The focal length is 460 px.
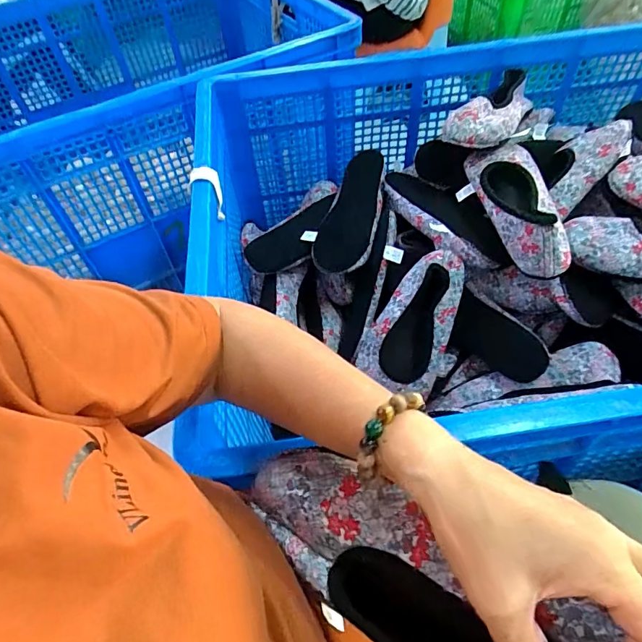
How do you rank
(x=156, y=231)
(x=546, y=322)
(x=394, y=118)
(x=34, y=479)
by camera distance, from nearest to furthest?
(x=34, y=479) → (x=546, y=322) → (x=394, y=118) → (x=156, y=231)

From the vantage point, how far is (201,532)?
202 millimetres

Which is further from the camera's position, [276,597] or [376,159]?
[376,159]

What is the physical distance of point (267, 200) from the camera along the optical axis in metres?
0.927

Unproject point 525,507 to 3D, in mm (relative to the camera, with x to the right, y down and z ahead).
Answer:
(94, 85, 208)

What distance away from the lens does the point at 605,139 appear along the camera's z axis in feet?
2.176

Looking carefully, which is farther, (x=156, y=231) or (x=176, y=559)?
(x=156, y=231)

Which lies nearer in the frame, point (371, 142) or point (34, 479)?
point (34, 479)

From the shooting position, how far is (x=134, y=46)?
1280 millimetres

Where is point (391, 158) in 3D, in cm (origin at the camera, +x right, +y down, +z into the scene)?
(13.9, -32.0, 90.0)

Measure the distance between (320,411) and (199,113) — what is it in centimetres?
70.1

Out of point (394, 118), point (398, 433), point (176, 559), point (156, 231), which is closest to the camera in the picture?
point (176, 559)

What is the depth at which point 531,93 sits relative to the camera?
84.9 cm

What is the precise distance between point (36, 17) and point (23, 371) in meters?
1.367

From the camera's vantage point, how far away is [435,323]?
2.012 feet

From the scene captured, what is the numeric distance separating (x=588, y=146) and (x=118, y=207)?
0.805 m

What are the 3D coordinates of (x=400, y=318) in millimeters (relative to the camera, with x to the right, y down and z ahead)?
(108, -3, 619)

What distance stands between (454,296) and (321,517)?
1.352ft

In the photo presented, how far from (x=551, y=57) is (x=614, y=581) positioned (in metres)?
0.902

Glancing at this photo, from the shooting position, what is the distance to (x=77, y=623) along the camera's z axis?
0.167 m

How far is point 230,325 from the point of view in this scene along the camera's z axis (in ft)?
1.064

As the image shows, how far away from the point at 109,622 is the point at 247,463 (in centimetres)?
18.3

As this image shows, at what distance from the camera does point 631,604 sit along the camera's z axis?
0.188 meters
